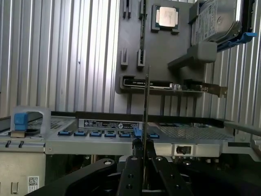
1. Say how far point x=114, y=152 is from point x=193, y=61. Report lengths in centimetres. Round it. Digits only.
19
2. Are the camera and point x=98, y=34 separated by more than 10 centimetres?
yes
3. Give me the depth of point x=132, y=45. Report lengths in centimetres. Round it. Digits only.
36
4. Looking at this photo, what's the depth of point x=44, y=184? Report lengths in centimetres. Round it. Digits only.
19
